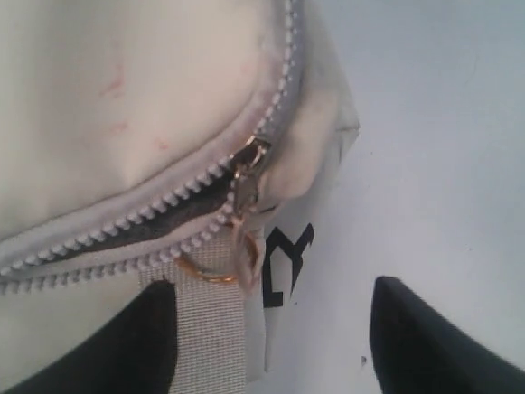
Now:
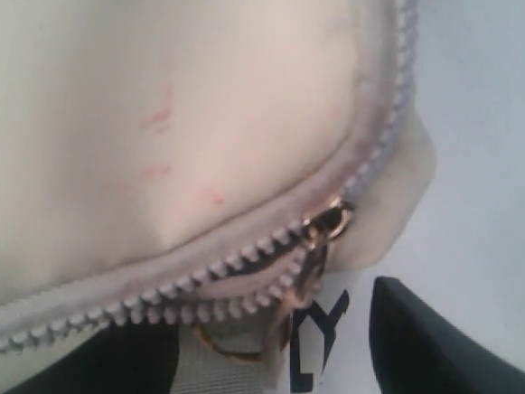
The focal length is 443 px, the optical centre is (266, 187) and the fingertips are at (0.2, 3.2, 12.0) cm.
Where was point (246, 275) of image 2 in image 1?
[197, 206]
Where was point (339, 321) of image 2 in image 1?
[305, 249]
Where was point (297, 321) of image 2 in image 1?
[269, 250]
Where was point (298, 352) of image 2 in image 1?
[270, 275]
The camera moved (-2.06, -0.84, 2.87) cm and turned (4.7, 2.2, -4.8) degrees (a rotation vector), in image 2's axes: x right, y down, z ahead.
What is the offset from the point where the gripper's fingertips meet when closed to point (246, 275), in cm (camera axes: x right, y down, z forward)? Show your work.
In image 1: (197, 206)
Lens distortion: small
Without the rotation = (197, 206) rotated by (-4.7, -2.2, 4.8) degrees = (176, 236)
Shift in x = 176 - 246 = -70 px
Pixels from centre = 176 - 266 = -90 px
Depth = (focal length * move right - pixels from centre * move ahead) / shift = (443 * (-2.06) - (-90) * 2.87) / (-70) = (-912.58 - (-258.3)) / (-70) = -654.28 / (-70) = 9.3 cm
Right of the camera = (x - centre x) * depth / focal length = (246 - 266) * 9.3 / 443 = -0.4 cm
Down from the camera = (y - centre y) * depth / focal length = (275 - 187) * 9.3 / 443 = 1.8 cm
From the fingertips = (right, down, depth) - fingertips = (-0.4, 1.8, 9.3) - (0.2, 3.2, 12.0) = (-0.6, -1.4, -2.7) cm
Between the fingers? no
